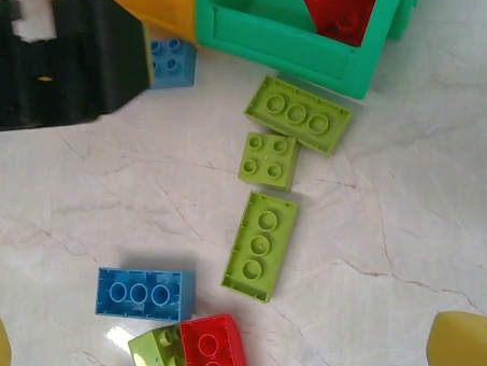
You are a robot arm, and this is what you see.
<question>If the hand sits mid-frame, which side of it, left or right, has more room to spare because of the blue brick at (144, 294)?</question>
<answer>right</answer>
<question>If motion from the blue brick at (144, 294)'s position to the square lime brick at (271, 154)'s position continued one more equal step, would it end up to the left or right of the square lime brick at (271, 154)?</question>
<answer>right</answer>
